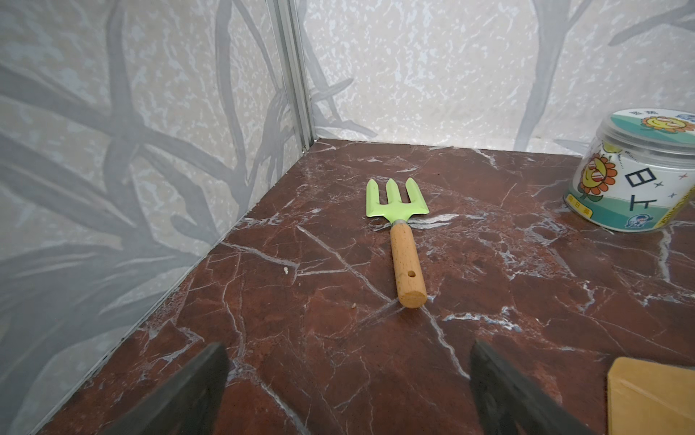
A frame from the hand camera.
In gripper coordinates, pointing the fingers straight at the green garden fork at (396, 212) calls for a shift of 5.7 cm right and 3.2 cm down.
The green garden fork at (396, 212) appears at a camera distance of 27.5 cm.
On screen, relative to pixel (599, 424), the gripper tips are higher.
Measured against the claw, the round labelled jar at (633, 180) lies right.
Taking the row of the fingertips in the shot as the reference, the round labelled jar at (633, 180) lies above it.
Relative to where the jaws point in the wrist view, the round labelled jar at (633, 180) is 1.8 cm up.
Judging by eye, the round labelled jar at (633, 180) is 21.5 cm from the camera.
